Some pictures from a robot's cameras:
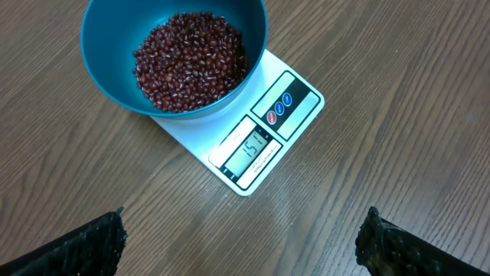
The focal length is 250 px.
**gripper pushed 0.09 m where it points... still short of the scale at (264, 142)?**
Yes

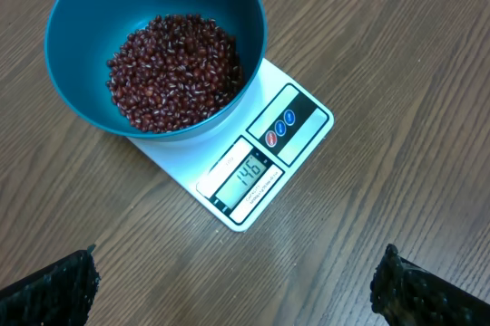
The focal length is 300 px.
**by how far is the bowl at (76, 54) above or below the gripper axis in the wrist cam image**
Up by 0.05 m

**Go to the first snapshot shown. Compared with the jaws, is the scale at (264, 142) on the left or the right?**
Right

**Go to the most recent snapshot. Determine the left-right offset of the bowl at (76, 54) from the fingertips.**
Left by 0.14 m

